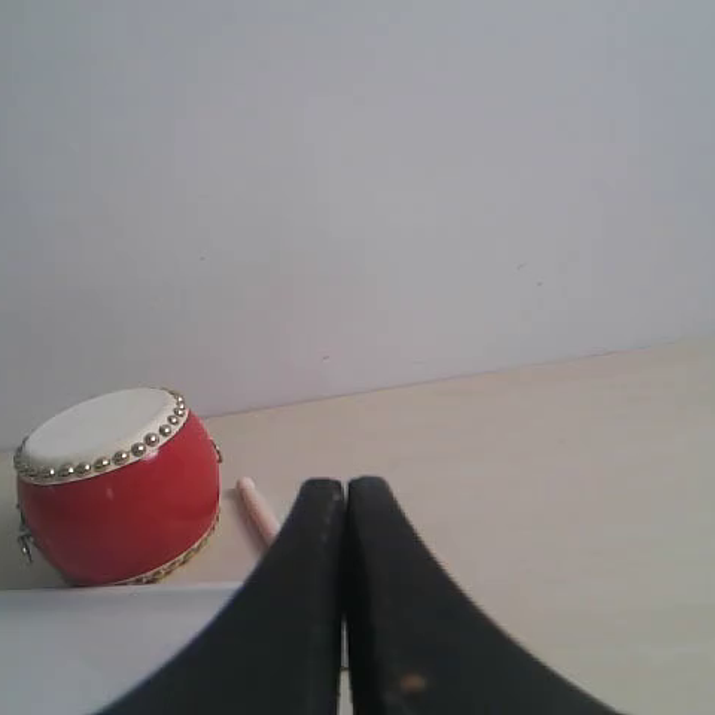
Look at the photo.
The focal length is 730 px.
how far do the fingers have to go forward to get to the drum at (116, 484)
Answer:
32.7 cm.
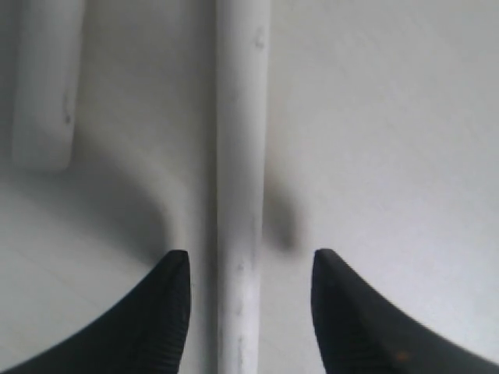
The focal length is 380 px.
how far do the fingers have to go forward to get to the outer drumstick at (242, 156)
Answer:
1.0 cm.
